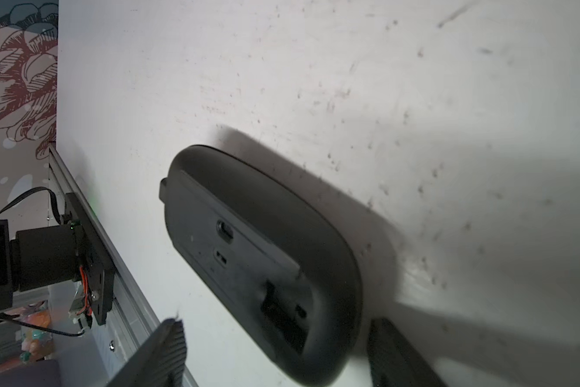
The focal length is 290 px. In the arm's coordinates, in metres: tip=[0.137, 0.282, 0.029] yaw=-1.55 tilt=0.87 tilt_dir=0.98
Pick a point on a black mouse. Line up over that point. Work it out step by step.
Black mouse: at (262, 261)
Going straight down, the gripper lands at: (283, 331)
Gap right in the image ≈ -0.008 m
Gap up in the image ≈ 0.020 m
Image right, in the arm's axes = (cos(yaw), sin(yaw)) = (cos(-1.55), sin(-1.55)) = (0.021, -1.000)
Image up, in the arm's axes = (-sin(yaw), cos(yaw)) = (1.000, 0.021)
Move = gap right × image right + gap up × image up = -0.008 × (0.021, -1.000) + 0.020 × (1.000, 0.021) = (0.020, 0.008) m
New position = tip + move = (0.137, 0.282) + (0.020, 0.008) = (0.157, 0.290) m
Distance to move = √(0.020² + 0.008²) = 0.022 m
Lined up to begin with (within 0.02 m)? 0.022 ≥ 0.02, so no
